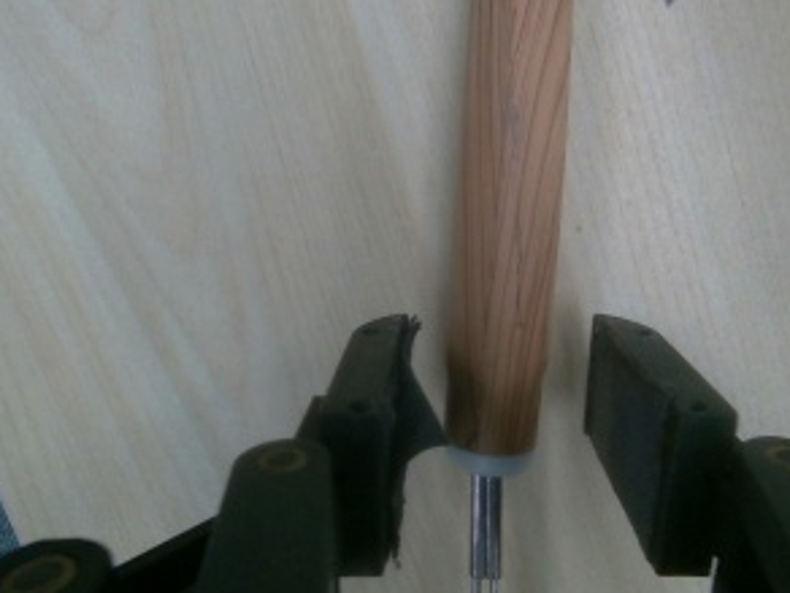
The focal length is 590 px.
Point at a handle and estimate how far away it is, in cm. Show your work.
Location: (520, 25)
Endpoints: (459, 221), (558, 228)
Span in the image = √((558 − 459)² + (228 − 221)²) = 99 px
Real span ≈ 1.9 cm
Depth = focal length × real span ÷ span in the image = 590 × 1.9 ÷ 99 = 11.3 cm
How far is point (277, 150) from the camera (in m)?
0.121
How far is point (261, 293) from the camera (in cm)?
12.6
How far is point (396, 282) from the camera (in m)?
0.125
